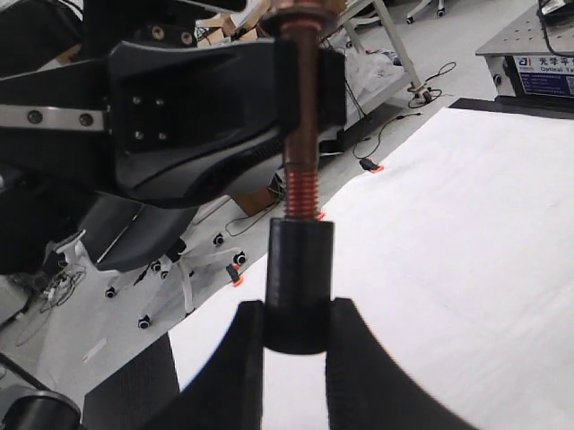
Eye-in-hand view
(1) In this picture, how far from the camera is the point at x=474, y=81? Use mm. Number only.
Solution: 2544
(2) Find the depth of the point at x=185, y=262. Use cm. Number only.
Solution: 245.0
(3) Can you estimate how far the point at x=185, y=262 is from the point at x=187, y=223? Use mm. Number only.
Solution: 374
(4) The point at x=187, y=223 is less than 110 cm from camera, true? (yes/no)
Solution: no
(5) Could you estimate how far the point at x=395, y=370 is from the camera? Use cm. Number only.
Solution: 8.3
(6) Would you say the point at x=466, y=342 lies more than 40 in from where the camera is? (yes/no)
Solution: no
